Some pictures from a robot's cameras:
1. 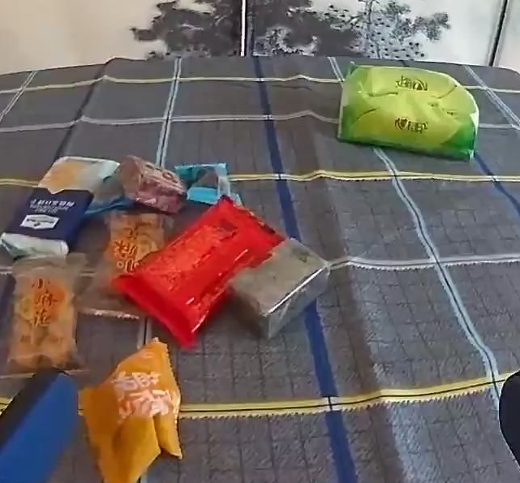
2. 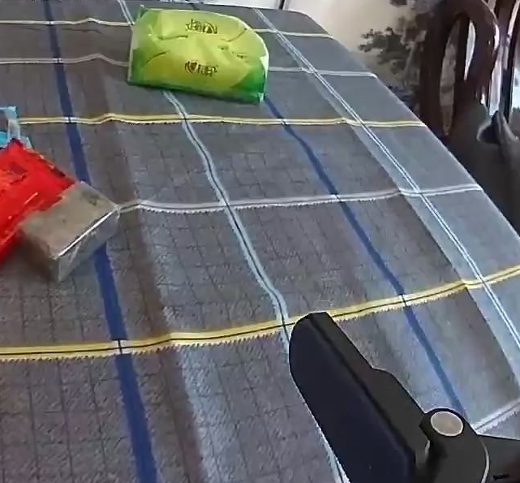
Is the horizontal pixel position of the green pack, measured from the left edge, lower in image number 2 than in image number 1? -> Yes.
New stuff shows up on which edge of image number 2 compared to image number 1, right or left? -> Right.
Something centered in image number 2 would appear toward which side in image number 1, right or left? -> Right.
